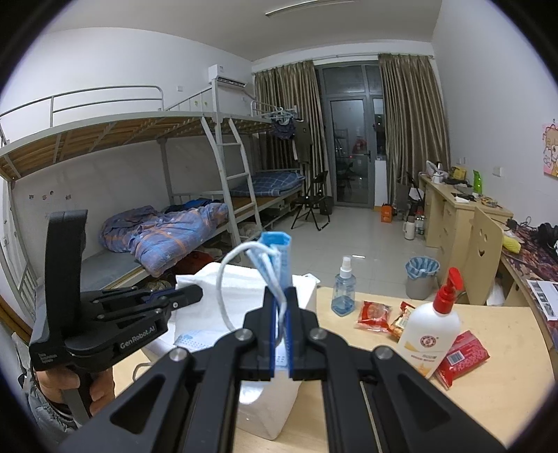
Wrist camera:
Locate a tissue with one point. x=241, y=300
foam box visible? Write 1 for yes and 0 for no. 1
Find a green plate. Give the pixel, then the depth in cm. not found
